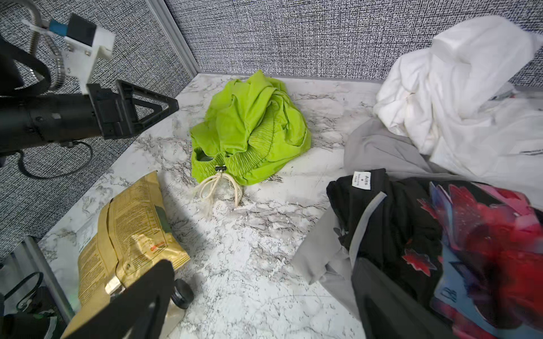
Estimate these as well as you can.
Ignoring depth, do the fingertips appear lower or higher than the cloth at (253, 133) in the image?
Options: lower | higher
lower
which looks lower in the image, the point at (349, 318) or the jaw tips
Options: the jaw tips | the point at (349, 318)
the point at (349, 318)
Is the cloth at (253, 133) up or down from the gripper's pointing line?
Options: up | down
down
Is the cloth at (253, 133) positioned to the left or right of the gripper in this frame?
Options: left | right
left
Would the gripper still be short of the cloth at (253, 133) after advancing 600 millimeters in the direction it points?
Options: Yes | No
No
